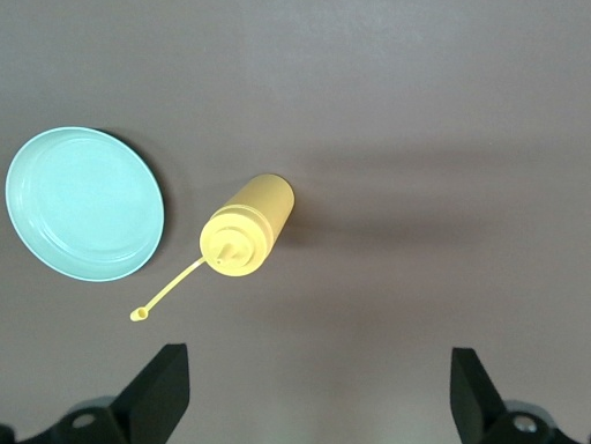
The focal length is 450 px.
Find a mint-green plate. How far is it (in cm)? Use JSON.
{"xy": [85, 204], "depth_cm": 56.6}
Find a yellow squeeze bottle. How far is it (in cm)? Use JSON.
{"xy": [239, 235], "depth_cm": 39.0}
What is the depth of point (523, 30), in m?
0.50
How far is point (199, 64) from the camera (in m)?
0.52
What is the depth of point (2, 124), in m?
0.55
